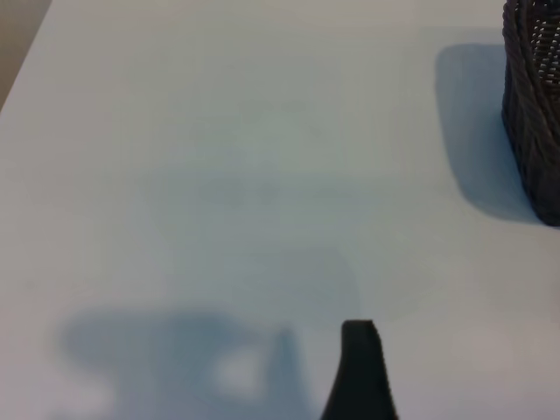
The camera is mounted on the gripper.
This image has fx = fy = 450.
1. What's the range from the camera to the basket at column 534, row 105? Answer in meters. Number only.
0.279
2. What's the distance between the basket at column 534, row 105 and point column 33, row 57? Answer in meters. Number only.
0.391
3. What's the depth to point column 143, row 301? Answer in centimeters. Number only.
28.1
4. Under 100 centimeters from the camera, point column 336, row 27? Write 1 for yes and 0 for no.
1
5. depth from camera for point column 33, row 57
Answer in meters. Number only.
0.392
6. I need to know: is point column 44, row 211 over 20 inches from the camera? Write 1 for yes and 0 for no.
0
